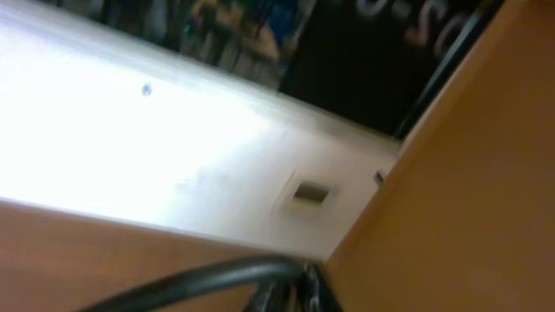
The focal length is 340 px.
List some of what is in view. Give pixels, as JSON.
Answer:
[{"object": "black cable", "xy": [174, 287]}]

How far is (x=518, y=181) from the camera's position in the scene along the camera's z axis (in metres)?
0.55

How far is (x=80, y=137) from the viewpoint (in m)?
0.65

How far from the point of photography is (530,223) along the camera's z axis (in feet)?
1.69

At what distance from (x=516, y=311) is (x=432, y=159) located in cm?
33.5

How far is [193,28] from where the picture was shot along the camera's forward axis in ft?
2.04

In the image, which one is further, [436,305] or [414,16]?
[414,16]

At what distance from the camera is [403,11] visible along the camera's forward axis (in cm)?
66.1

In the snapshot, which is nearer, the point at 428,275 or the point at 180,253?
the point at 428,275

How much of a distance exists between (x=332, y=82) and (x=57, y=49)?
0.50m

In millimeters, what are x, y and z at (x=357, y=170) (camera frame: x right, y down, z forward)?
(193, 34, 811)

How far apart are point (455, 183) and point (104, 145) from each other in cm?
69.2

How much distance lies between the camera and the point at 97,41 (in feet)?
1.87

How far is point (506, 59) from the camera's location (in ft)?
2.11

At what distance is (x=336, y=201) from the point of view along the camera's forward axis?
0.86 meters

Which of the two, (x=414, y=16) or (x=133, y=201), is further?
(x=133, y=201)

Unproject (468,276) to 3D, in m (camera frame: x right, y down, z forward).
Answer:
(0.339, 0.214, 0.586)

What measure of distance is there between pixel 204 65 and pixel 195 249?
0.43 meters
